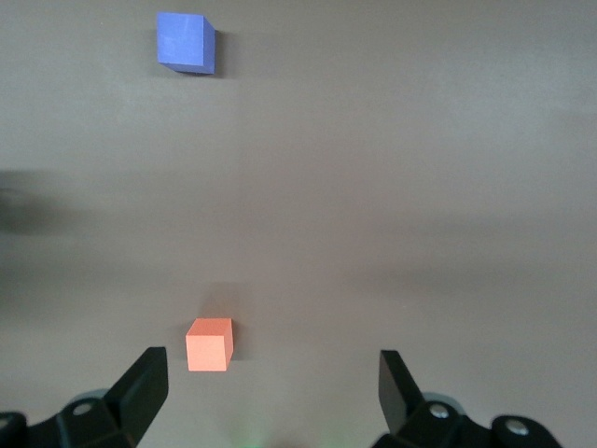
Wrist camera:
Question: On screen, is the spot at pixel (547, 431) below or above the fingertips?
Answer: Below.

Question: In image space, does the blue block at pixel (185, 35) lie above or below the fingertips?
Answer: Above.

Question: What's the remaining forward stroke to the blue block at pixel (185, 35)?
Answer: ~12.9 in.

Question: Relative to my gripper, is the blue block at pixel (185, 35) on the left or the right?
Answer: Left.

